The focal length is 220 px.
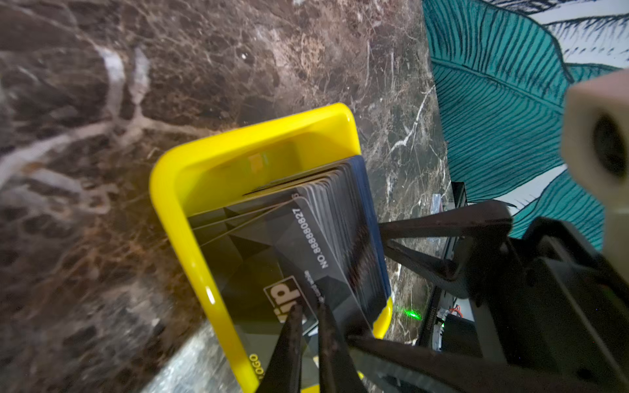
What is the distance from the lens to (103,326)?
0.254ft

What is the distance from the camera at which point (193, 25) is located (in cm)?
9.9

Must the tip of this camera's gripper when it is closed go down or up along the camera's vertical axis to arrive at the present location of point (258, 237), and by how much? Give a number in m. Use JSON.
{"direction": "up", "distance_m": 0.032}

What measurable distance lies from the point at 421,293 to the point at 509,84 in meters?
0.352

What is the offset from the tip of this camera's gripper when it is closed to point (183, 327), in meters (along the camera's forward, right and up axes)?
(0.001, -0.053, -0.004)

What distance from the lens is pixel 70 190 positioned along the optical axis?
0.236ft

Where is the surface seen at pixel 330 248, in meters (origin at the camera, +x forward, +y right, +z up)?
(0.092, 0.009, -0.023)

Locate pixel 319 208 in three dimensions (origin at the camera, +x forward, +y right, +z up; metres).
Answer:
(0.093, 0.005, -0.007)

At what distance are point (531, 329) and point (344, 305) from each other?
8.8 cm

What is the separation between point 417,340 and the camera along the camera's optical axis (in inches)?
11.24

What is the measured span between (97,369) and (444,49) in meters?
0.533

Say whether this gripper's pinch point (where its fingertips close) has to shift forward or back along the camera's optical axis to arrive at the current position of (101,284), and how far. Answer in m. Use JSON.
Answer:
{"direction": "back", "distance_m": 0.017}

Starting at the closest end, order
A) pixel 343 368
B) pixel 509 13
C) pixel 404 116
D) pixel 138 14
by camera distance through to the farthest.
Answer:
pixel 343 368 → pixel 138 14 → pixel 404 116 → pixel 509 13

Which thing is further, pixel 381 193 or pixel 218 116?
pixel 381 193

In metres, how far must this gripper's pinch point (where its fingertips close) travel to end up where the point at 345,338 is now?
0.020

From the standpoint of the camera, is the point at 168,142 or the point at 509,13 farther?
the point at 509,13

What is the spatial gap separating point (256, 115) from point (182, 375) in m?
0.118

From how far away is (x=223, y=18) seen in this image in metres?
0.109

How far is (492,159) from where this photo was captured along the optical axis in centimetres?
43.6

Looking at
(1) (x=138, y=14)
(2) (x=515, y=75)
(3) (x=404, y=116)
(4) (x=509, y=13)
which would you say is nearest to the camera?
(1) (x=138, y=14)

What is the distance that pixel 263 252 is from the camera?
0.298ft

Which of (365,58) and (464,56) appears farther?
(464,56)

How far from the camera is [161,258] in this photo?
0.089 meters

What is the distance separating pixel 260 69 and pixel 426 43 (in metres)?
0.316

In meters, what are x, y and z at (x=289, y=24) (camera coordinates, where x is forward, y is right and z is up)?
(0.139, -0.011, 0.098)

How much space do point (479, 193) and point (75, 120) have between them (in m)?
0.616

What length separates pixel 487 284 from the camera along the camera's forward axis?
0.138 meters
